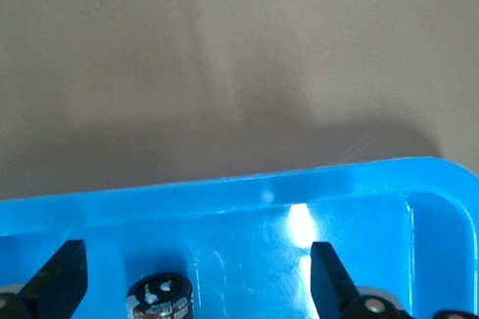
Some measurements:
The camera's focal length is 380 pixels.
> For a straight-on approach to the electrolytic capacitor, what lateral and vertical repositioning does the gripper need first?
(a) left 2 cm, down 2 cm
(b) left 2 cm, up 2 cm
a
